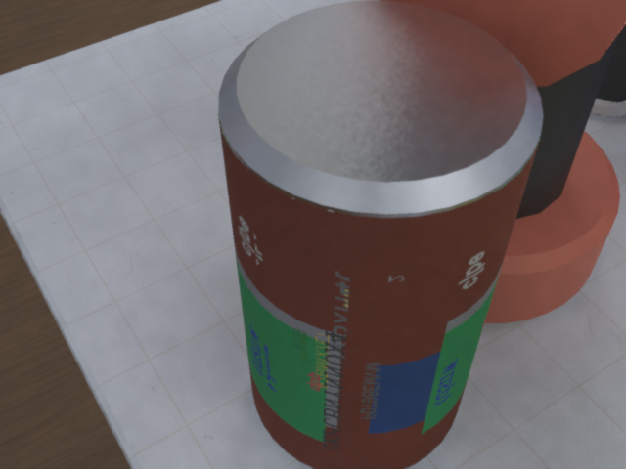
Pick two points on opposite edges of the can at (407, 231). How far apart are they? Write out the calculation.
True size ~ 6.3 cm
Opposite edges: (235, 252), (515, 218)
Size in pixels = sqrt((515 - 235)**2 + (252 - 218)**2) = 282 px
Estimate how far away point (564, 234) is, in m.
0.241
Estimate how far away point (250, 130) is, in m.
0.143
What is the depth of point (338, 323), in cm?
16.1
